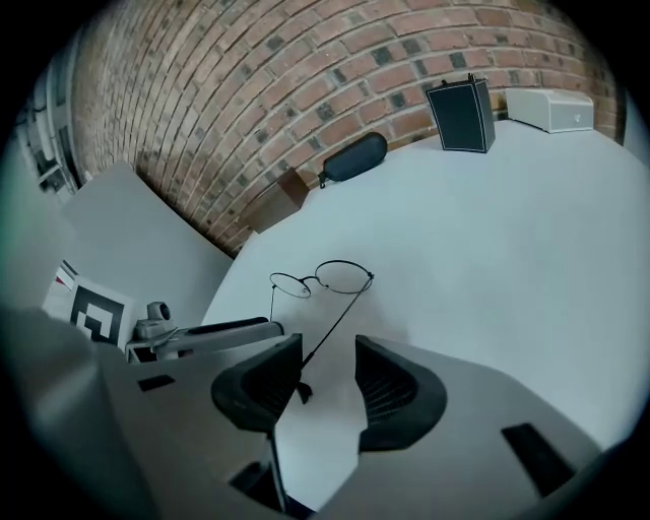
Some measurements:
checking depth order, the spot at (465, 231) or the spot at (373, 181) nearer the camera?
spot at (465, 231)

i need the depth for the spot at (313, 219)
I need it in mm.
328

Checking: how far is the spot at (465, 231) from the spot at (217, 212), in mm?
835

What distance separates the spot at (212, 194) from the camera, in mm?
530

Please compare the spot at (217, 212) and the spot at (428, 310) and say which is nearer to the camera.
spot at (428, 310)

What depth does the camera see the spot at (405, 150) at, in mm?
301

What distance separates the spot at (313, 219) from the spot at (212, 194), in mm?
533

